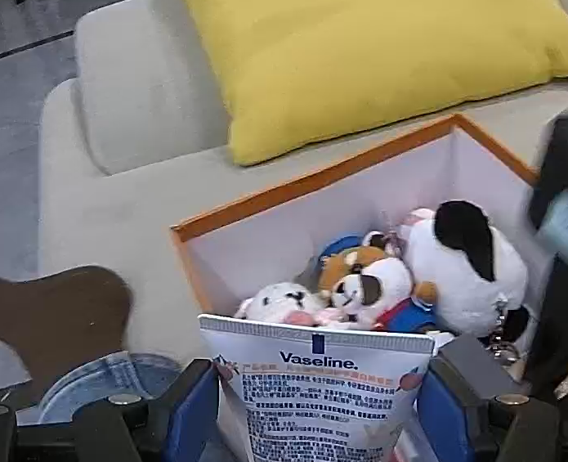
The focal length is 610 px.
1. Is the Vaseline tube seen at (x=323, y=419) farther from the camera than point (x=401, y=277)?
nope
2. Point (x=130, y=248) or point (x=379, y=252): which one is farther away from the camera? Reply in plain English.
Point (x=130, y=248) is more distant.
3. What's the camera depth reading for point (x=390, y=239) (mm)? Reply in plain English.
About 407 mm.
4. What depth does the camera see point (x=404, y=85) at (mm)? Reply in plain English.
606 mm, roughly.
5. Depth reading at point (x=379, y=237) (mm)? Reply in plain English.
Somewhere near 408 mm.
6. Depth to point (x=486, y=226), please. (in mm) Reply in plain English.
Approximately 368 mm.
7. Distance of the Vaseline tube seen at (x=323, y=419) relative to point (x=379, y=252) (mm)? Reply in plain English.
Somewhere around 268 mm.
